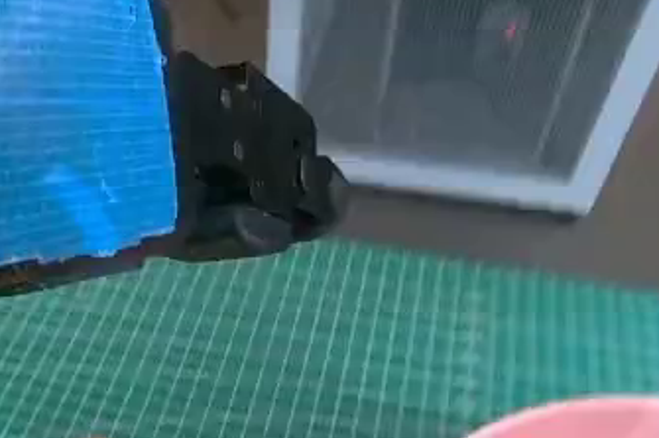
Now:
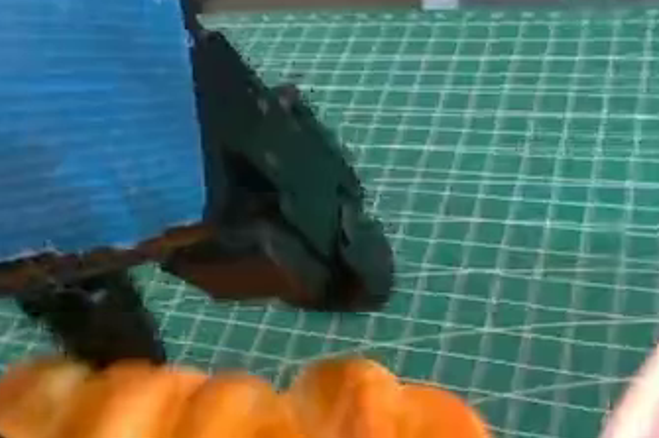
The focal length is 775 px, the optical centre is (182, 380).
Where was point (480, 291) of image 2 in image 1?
[324, 429]
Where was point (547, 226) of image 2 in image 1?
[361, 393]
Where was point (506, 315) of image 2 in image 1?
out of view
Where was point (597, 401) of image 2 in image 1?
out of view
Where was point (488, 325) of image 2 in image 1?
out of view
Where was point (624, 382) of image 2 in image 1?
out of view
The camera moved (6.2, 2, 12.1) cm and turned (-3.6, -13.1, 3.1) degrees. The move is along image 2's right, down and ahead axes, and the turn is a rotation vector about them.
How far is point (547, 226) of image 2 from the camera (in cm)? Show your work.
In image 1: (361, 393)
Lens distortion: small
With the camera's turn undone = (361, 393) rotated by (3.6, 13.1, -3.1) degrees = (561, 327)
Shift in y = 327 − 226 = 101 px
Pixels from centre = 327 − 380 = -53 px
Depth = (focal length × move down − pixels from centre × move ahead) ÷ shift = (775 × 2 − (-53) × 12.1) ÷ 101 = (1550 − (-641.3)) ÷ 101 = 2191.3 ÷ 101 = 21.7 cm
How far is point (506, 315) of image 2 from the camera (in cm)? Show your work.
In image 1: out of view, so can't triangulate
Depth by eye ≈ 19.5 cm
